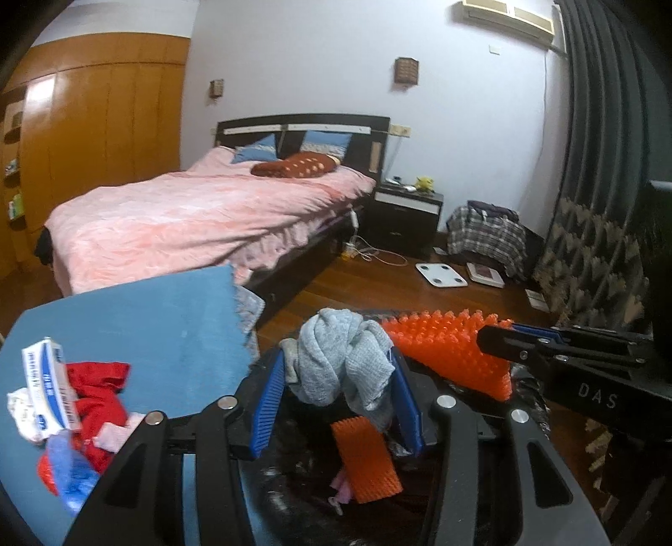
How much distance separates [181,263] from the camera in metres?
0.615

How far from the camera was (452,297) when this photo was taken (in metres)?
1.399

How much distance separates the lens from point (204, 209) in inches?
30.47

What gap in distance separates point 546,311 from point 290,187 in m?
1.853

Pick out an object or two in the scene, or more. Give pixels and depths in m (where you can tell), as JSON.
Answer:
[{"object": "white-and-blue box", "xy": [46, 382]}, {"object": "blue table", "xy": [160, 319], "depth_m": 0.329}, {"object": "pink bed", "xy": [202, 214], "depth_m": 0.743}, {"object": "grey knitted cloth", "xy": [340, 357], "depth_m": 0.109}]

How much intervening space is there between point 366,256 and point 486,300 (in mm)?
863

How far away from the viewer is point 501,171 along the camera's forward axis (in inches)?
61.96

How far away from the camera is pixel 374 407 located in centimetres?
10.1

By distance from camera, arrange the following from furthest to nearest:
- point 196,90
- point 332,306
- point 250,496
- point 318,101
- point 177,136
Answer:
point 177,136, point 196,90, point 318,101, point 332,306, point 250,496

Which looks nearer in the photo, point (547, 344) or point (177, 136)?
point (547, 344)

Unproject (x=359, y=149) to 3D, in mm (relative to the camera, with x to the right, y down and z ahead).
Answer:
(191, -1103, 1868)

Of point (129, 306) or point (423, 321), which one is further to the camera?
point (129, 306)

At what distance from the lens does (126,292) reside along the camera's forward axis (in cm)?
37.0

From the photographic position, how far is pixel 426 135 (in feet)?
5.570

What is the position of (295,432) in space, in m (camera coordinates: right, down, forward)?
(-0.042, 0.151, 0.234)

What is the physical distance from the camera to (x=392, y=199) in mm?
1686

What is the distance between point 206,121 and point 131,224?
2738 mm

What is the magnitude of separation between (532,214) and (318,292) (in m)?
1.829
